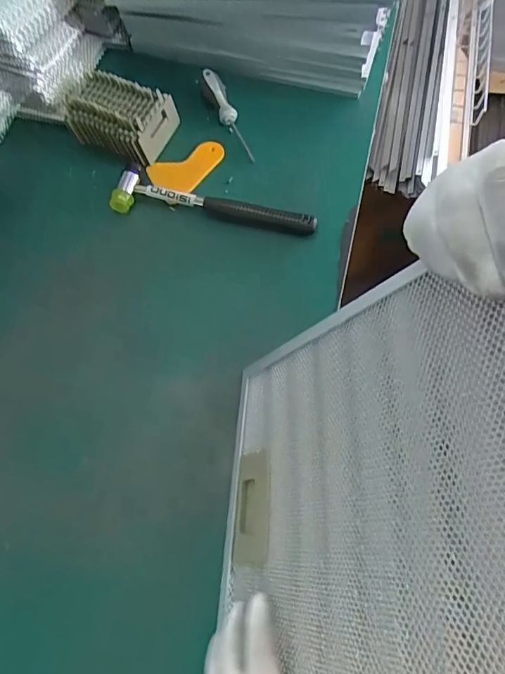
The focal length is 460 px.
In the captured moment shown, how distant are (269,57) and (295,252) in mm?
289

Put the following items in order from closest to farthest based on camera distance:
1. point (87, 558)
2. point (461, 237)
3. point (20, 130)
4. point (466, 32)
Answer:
point (461, 237), point (87, 558), point (20, 130), point (466, 32)

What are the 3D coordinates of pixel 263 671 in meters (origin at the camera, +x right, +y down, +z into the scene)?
(0.007, 0.215, 0.297)

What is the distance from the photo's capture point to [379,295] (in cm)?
30.4

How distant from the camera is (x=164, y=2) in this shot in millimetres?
564

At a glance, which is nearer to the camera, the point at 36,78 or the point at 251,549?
the point at 251,549

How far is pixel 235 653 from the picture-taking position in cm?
32.0

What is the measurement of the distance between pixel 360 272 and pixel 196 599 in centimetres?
90.4

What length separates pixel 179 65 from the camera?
662 mm

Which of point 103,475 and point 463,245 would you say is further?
point 103,475

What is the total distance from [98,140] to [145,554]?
1.593 ft

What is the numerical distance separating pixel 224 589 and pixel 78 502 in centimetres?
16.2

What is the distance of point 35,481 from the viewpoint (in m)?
0.438

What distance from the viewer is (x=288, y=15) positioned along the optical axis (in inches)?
22.19

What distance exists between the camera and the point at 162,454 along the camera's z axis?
17.62 inches

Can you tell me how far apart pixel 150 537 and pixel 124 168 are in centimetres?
41.4

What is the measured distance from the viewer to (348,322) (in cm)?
33.1

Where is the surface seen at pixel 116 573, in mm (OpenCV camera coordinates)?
(-124, 216, 421)

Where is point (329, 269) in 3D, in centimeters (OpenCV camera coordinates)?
(8.9, -7.8, 53.3)

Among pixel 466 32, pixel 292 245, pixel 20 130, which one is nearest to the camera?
pixel 292 245

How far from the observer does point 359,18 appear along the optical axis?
0.553m

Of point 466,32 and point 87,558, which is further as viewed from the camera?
point 466,32

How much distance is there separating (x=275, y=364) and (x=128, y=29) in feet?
1.782
